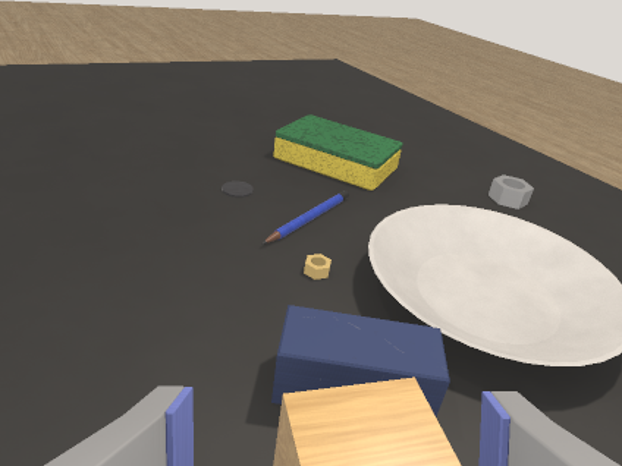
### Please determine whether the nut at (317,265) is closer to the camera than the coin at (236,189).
yes

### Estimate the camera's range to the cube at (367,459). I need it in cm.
15.9 cm

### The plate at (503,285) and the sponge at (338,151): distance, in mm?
185 mm

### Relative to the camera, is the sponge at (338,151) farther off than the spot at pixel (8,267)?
yes

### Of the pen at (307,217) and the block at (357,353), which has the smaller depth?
the block

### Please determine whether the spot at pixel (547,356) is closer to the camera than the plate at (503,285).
yes

